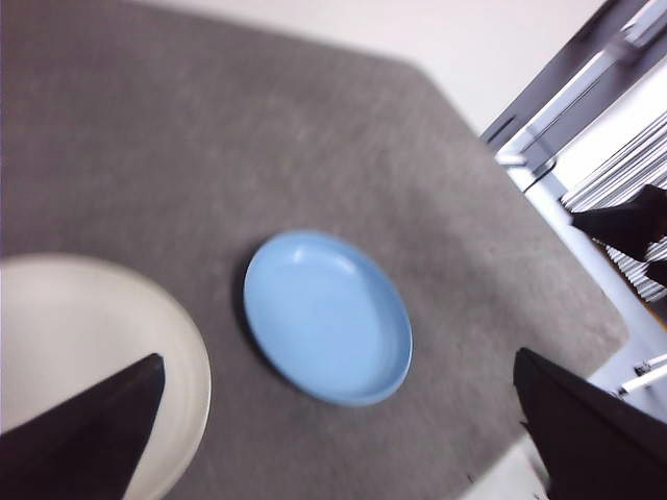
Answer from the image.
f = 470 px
* **jaw tip to the blue plate at (328, 316) distance:** 0.388 metres
* **required lateral move for the white plate at (74, 355):** Left
* **fingertips to the white plate at (74, 355) along approach axis:** 0.202 metres
